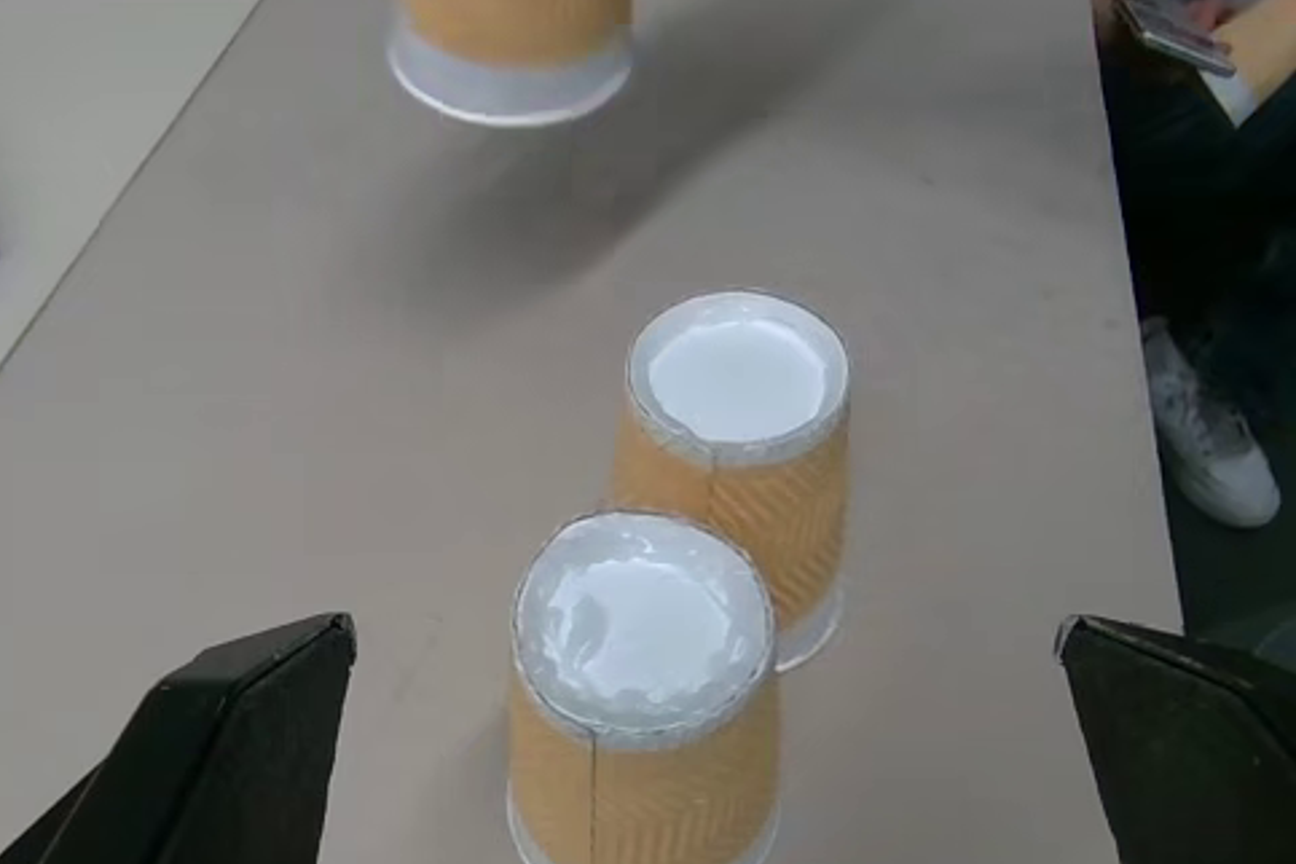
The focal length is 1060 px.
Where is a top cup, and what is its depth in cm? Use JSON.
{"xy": [516, 25], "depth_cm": 30.0}
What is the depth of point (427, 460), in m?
0.337
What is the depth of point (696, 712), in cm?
19.6
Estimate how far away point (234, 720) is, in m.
0.075
